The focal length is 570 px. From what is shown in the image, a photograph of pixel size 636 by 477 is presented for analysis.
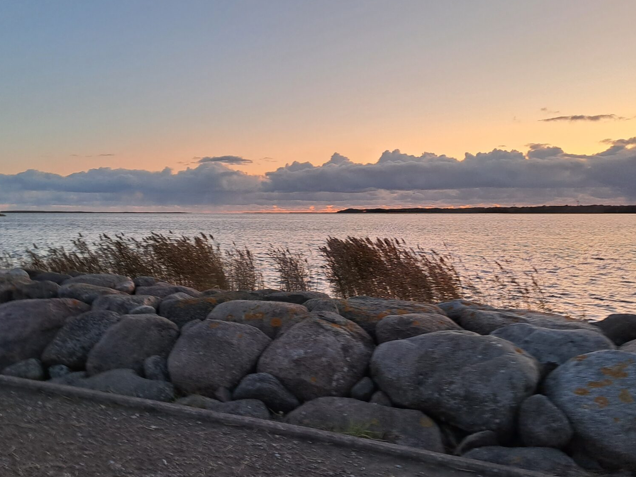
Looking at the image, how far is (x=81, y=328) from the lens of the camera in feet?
18.5

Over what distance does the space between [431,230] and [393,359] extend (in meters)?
59.4

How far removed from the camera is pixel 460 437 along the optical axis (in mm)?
4142

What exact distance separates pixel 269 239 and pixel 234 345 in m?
32.9

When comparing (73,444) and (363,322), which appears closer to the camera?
(73,444)

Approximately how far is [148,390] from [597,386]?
339 cm

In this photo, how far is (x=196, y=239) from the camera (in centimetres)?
1120

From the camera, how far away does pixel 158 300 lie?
6.54 meters

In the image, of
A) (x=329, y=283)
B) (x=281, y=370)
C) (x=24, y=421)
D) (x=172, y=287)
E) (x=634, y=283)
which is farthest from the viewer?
(x=634, y=283)

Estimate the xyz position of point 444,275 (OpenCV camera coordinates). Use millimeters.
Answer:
(2142, 631, 9822)

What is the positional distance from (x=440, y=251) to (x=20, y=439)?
24.7 m

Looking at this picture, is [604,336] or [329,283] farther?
[329,283]

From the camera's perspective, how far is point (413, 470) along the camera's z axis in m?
3.35

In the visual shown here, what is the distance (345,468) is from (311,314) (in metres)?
2.14

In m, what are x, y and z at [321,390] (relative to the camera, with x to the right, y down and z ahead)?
(0.03, 1.21, 4.55)

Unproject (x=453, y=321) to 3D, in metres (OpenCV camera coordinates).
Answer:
(1.35, 0.83, 5.78)

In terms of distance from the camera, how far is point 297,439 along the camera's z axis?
3699 millimetres

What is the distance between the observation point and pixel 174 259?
10.6 m

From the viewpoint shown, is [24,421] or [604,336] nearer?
[24,421]

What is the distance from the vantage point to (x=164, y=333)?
17.6ft

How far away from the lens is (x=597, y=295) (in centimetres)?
1406

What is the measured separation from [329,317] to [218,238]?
36742 millimetres

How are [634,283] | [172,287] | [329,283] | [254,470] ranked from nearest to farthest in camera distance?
[254,470] < [172,287] < [329,283] < [634,283]
